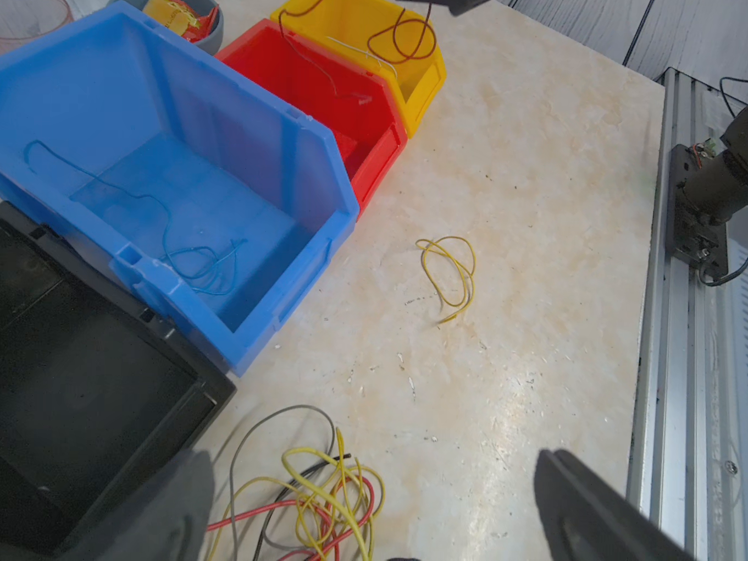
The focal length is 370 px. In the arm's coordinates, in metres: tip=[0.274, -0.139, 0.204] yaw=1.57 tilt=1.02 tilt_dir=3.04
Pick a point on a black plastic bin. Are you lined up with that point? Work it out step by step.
Black plastic bin: pixel (15, 392)
Where the gripper would land if it went straight down: (318, 478)
Error right in the picture ≈ -0.206 m
Error up in the picture ≈ 0.047 m
Picture right, in the arm's axes = (cos(yaw), sin(yaw)) = (cos(1.57), sin(1.57)) = (0.001, 1.000)
Picture up, in the arm's axes = (-sin(yaw), cos(yaw)) = (-1.000, 0.001)
Move = error right × picture right + error up × picture up = -0.206 × (0.001, 1.000) + 0.047 × (-1.000, 0.001) = (-0.047, -0.206) m
Target = tip + move = (0.274, -0.139) + (-0.047, -0.206) = (0.227, -0.345) m
Length of the move = √((-0.047)² + (-0.206)²) = 0.211 m
Lined up (within 0.02 m)? 0.211 ≥ 0.02, so no
